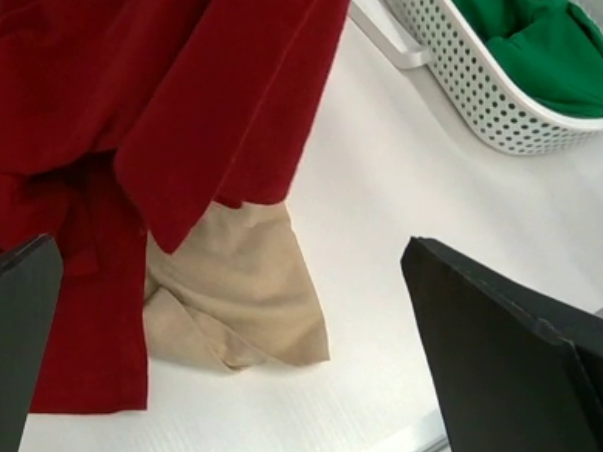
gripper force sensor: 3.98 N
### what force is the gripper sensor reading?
the gripper force sensor reads 3.98 N.

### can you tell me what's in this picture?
dark red and beige fabric lies on a white surface between two black gripper fingers, with green cloth in a white basket at the top right.

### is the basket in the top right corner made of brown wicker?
no, it's a white basket with small holes in it.

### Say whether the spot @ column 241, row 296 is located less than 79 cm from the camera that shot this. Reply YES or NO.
YES.

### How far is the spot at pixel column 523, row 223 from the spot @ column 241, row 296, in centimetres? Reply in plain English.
Roughly 30.2 cm.

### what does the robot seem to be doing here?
sorting or folding laundry

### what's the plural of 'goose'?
geese

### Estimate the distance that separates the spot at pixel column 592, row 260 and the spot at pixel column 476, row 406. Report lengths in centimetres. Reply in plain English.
54.7 cm or so.

